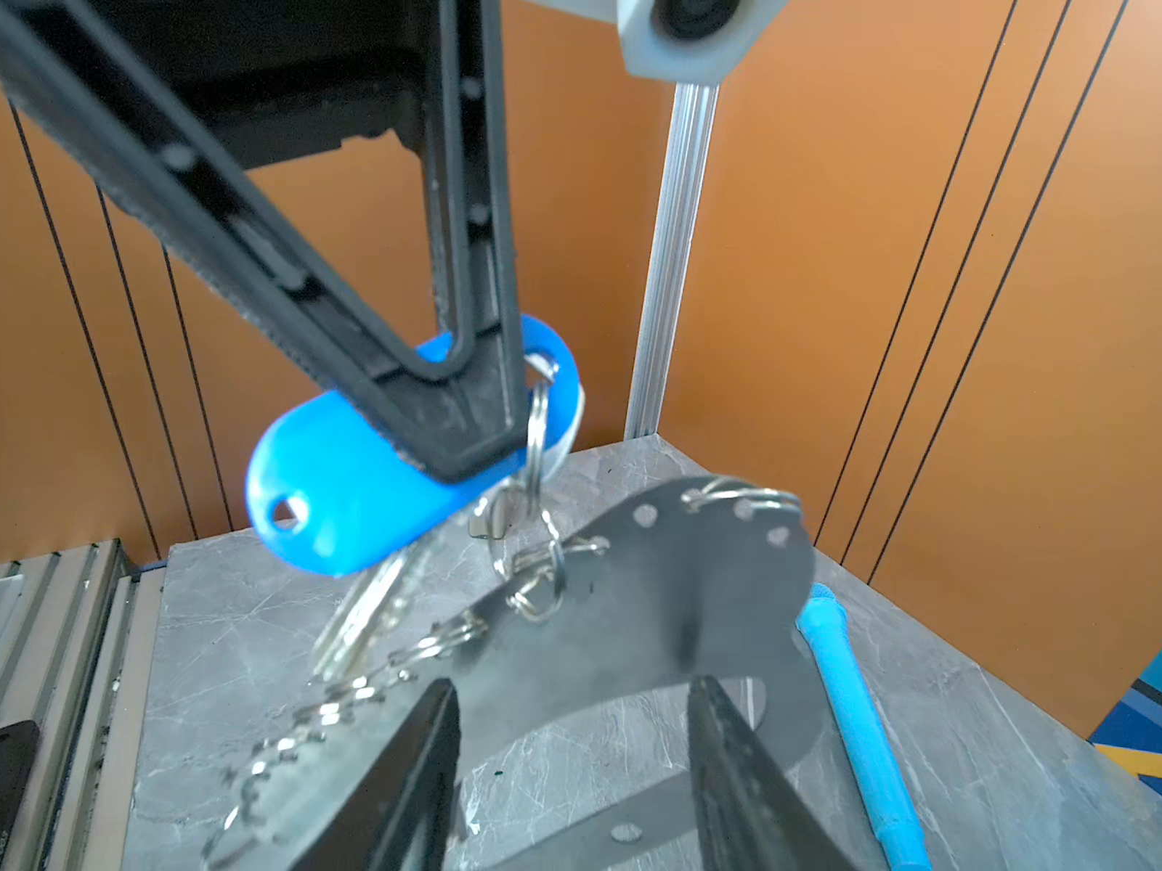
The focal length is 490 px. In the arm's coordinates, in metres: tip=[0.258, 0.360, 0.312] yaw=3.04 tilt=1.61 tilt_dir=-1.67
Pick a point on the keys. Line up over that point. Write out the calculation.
Keys: pixel (375, 603)
Going straight down, the gripper lands: below the image
Gap right in the image ≈ -0.030 m
Gap up in the image ≈ -0.011 m, after correcting for the viewing angle (in raw pixels, the point is above the landing spot)
Image right, in the arm's axes = (cos(yaw), sin(yaw)) = (cos(3.04), sin(3.04)) = (-0.995, 0.101)
Image up, in the arm's axes = (-sin(yaw), cos(yaw)) = (-0.101, -0.995)
Move = gap right × image right + gap up × image up = -0.030 × (-0.995, 0.101) + (-0.011) × (-0.101, -0.995) = (0.031, 0.008) m
New position = tip + move = (0.258, 0.360) + (0.031, 0.008) = (0.289, 0.368) m
Length of the move = √(0.031² + 0.008²) = 0.032 m
Lined up to begin with (within 0.02 m)? 0.032 ≥ 0.02, so no
